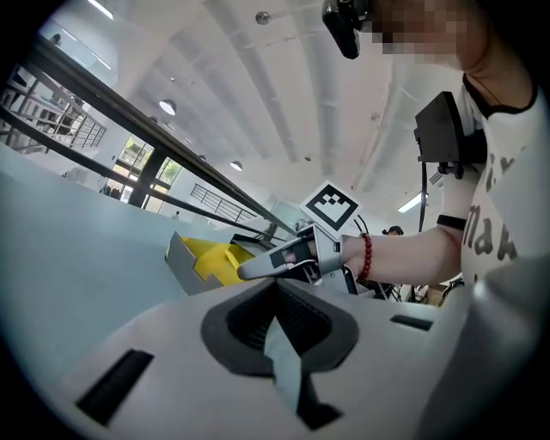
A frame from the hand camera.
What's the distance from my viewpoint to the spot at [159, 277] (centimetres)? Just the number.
14.3
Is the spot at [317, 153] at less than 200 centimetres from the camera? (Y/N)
N
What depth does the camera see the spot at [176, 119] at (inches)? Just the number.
145.1
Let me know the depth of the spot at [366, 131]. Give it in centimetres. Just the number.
214.3
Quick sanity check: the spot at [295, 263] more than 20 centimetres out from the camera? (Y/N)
N
